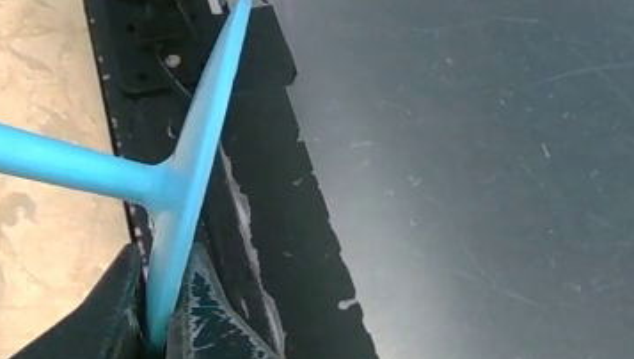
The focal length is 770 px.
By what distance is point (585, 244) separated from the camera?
467 millimetres

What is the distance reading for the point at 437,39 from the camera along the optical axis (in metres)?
0.522

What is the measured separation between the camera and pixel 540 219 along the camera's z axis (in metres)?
0.470

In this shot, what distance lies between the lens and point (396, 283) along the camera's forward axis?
43.7 cm

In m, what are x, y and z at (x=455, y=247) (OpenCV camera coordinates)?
(0.077, 0.038, 0.453)

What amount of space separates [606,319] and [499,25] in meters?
0.203

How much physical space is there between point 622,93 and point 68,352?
1.618 ft

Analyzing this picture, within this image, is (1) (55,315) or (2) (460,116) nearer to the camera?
(1) (55,315)

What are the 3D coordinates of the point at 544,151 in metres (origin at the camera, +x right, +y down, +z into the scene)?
(0.137, -0.018, 0.492)

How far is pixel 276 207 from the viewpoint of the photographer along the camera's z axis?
0.446m

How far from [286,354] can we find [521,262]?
0.479 ft

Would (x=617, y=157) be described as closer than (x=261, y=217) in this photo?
No

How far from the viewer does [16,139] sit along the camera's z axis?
0.130 meters

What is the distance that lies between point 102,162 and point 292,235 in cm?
30.9

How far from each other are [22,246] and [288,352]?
161 mm

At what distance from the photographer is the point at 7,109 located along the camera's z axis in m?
0.456

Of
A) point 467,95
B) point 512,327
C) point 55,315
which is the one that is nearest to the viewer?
point 55,315

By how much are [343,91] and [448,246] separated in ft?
0.382

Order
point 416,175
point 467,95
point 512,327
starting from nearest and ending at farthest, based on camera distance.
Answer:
1. point 512,327
2. point 416,175
3. point 467,95

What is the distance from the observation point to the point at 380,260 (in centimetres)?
44.2

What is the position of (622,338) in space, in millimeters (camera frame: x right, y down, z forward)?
(162, 85, 444)

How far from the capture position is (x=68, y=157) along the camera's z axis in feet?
0.431

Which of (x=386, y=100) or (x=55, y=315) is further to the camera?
(x=386, y=100)
